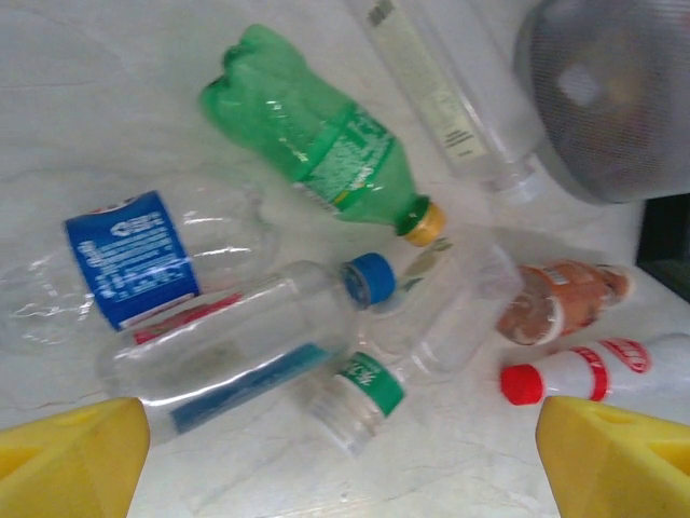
From the camera's perspective, does the hand sit right or left of the blue-capped bottle @ 243,352? -> right
Which way, up or down in the image, would the red-capped bottle @ 597,372 have to slide to end up at the green bottle @ 319,147? -> up
Image-space vertical direction of the green bottle @ 319,147 relative to the brown-labelled bottle @ 550,302: up or down? -> up
Vertical direction only, in the image: which way is the green bottle @ 319,147 from the blue-capped bottle @ 243,352, up or down? -> up
Against the green bottle @ 319,147, is the red-capped bottle @ 597,372 nearer to or farther from the camera? Reply closer or farther. -> farther
To get the brown-labelled bottle @ 550,302 over to the blue-capped bottle @ 243,352, would it have to go right or left in the image? -> left
If the blue-labelled bottle @ 129,259 is the reference, is the red-capped bottle @ 597,372 farther from the camera or closer? -> farther
From the camera's view, to reach the brown-labelled bottle @ 550,302, which way must the green bottle @ 319,147 travel horizontally? -> right
